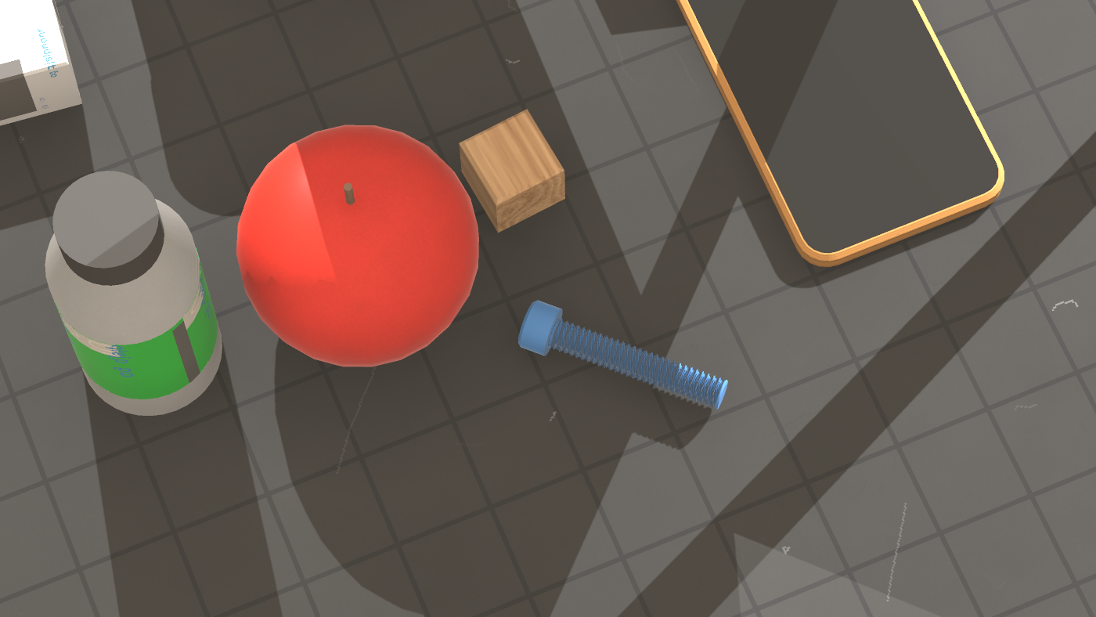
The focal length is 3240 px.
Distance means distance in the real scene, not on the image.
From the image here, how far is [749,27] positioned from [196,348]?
0.686 ft

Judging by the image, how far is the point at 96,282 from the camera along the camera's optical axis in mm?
921

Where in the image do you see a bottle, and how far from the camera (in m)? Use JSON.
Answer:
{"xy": [132, 295], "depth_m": 0.928}

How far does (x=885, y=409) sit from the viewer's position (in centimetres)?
100.0

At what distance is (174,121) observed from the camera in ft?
3.411

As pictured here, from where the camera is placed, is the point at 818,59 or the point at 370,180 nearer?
the point at 370,180

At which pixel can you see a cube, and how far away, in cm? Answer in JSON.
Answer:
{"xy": [512, 171], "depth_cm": 100.5}

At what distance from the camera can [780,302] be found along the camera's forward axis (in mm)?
1013

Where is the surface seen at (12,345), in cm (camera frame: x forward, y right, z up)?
(101.2, -16.7, -1.2)

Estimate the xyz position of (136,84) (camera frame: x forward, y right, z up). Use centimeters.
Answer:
(104.5, -13.3, 7.2)

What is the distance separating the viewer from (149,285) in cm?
92.8

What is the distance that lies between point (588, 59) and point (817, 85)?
0.245ft

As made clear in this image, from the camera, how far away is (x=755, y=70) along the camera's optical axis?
1034 mm

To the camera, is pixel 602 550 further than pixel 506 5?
No

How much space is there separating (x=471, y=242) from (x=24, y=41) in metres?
0.161

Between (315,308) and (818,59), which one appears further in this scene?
(818,59)

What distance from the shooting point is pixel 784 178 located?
3.347 ft

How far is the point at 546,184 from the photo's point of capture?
1.008 meters

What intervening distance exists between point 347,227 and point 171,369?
0.235 feet
